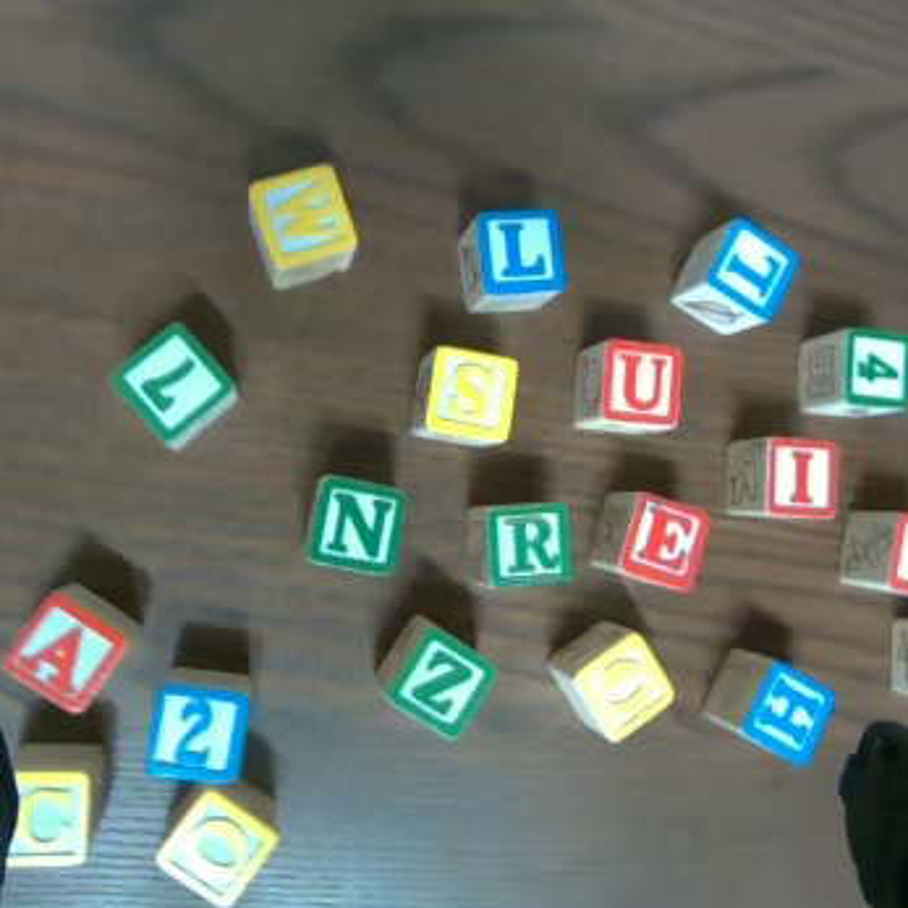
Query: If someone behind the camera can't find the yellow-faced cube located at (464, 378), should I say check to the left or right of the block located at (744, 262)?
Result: left
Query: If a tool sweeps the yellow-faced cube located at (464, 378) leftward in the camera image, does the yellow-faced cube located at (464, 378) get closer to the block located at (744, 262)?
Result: no
